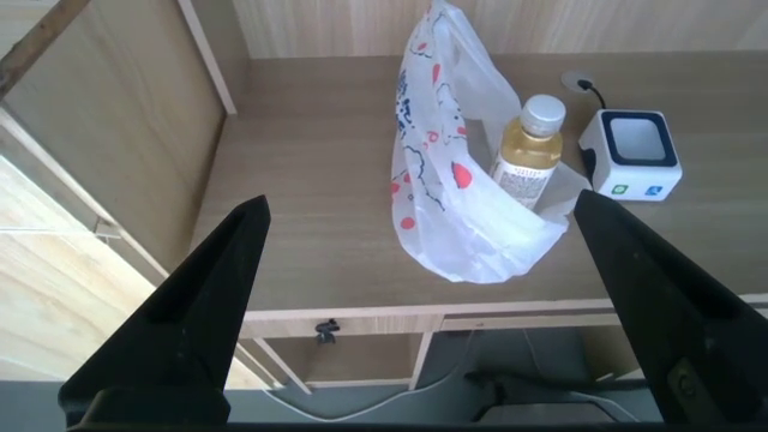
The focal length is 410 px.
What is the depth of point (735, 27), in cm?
67.8
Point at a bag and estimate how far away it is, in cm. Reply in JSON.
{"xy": [475, 238], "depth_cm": 42.2}
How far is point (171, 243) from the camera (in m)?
0.495
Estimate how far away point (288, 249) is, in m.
0.490
